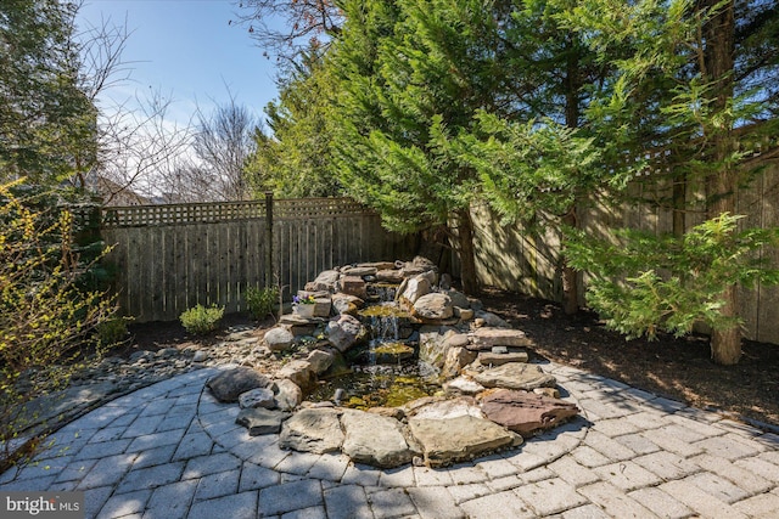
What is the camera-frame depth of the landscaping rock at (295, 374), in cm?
368.8
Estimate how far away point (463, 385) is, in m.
3.322
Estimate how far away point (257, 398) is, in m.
2.994
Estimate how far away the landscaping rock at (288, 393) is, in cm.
315.4
